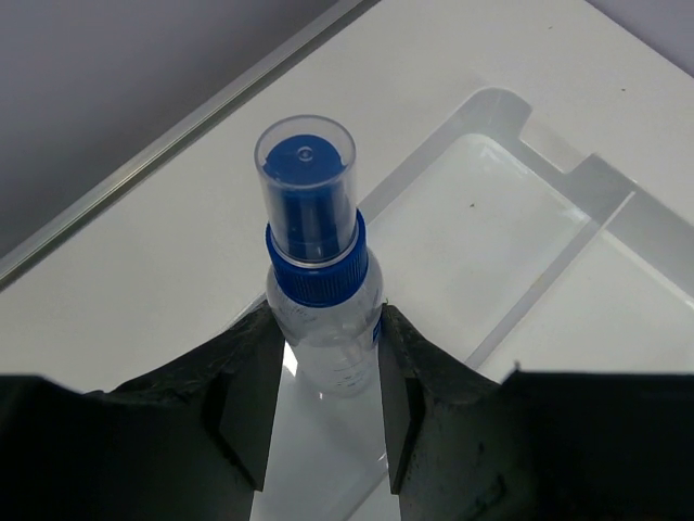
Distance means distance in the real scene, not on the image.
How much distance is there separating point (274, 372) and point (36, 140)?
188mm

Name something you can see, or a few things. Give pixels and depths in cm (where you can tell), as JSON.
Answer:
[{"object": "small clear bottle", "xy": [321, 284]}, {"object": "raised rail", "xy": [163, 152], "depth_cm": 23.9}]

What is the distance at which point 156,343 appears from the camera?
19.4 centimetres

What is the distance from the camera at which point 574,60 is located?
9.35 inches

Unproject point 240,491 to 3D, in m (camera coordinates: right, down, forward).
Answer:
(-0.023, 0.049, 0.091)

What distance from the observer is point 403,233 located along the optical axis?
0.676 feet

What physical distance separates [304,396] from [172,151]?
157mm

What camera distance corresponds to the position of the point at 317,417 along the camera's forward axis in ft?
0.597

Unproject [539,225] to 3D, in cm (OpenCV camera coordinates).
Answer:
(9.4, -1.9, 20.7)

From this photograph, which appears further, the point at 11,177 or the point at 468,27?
the point at 468,27

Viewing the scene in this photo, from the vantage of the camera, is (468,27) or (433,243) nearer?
(433,243)

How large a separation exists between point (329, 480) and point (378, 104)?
0.607ft

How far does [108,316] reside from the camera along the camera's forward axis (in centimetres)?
19.8

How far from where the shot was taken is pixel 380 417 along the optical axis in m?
0.182

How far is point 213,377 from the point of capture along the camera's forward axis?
0.081m

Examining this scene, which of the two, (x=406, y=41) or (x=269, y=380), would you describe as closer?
(x=269, y=380)

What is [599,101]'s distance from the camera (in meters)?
0.230

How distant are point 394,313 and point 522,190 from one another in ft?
0.401
